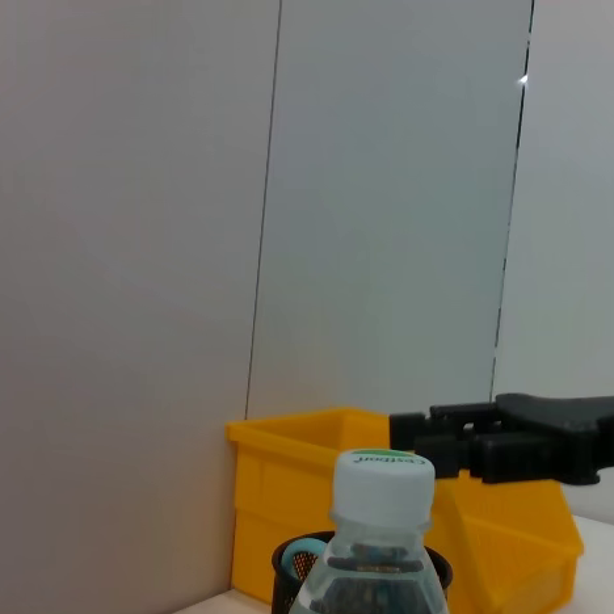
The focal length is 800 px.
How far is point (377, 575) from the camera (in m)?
0.237
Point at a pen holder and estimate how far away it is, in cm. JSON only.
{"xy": [291, 571], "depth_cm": 36.6}
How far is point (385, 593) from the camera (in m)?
0.235
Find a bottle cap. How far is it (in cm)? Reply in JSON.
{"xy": [382, 486], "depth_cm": 23.5}
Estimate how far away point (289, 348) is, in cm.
60.4
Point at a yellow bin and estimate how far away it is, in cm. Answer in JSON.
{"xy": [507, 537], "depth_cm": 57.3}
